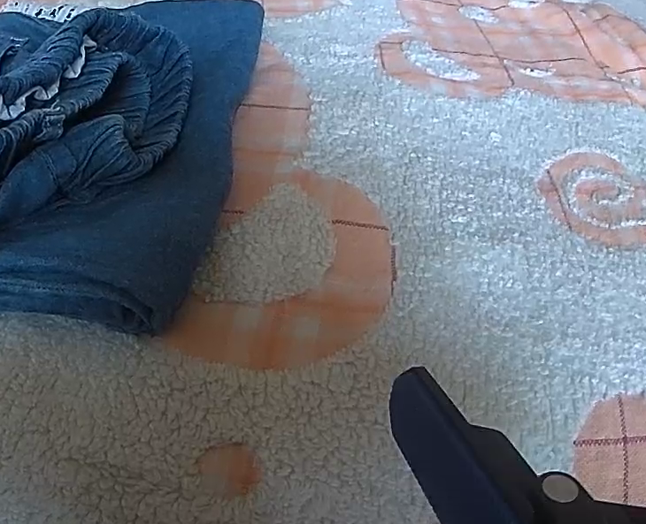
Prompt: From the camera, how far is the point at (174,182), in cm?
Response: 19.0 cm.

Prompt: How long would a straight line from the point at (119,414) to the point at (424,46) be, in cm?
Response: 26.8 cm.

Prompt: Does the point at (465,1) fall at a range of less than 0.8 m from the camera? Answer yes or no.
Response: Yes.

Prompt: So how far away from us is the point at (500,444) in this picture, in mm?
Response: 89 mm.

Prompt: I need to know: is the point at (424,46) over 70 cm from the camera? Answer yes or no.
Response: No.

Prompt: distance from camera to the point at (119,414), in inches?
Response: 5.8 in.

